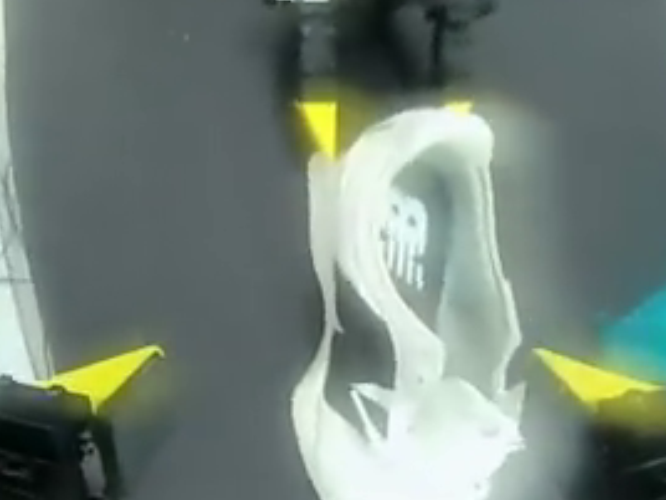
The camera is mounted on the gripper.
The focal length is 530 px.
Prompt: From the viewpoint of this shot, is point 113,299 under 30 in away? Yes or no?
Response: yes

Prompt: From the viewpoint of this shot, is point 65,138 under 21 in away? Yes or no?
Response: yes

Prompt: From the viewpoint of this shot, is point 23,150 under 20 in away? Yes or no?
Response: yes

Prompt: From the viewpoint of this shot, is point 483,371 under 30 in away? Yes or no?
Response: yes

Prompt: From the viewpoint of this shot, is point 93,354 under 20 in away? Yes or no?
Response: yes

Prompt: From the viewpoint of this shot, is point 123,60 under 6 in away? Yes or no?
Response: no

